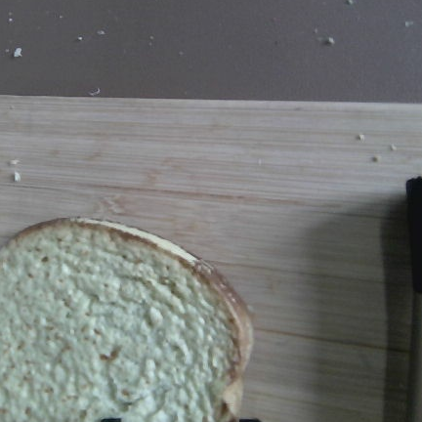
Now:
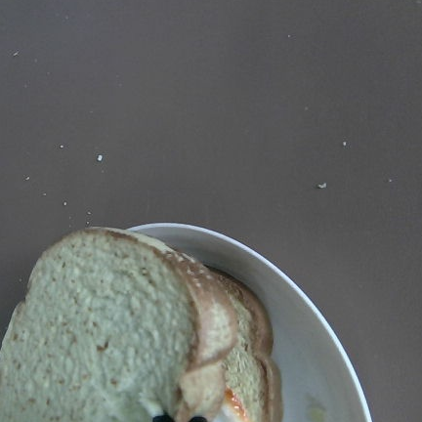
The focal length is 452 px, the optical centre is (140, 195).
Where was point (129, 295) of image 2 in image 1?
moved
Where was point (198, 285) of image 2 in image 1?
moved
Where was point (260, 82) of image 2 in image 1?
out of view
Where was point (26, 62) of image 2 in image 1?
out of view
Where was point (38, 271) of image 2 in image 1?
moved
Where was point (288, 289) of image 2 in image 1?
out of view
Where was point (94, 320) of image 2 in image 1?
moved
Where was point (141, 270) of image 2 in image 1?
moved
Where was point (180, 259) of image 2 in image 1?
moved
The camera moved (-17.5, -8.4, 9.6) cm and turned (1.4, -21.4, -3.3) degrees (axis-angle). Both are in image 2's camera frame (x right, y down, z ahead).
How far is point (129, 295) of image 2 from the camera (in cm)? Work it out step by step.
Same point in image 1: it moved, so can't triangulate
Depth ≈ 15.0 cm
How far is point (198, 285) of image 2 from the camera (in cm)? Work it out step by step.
Same point in image 1: it moved, so can't triangulate
Depth ≈ 13.9 cm
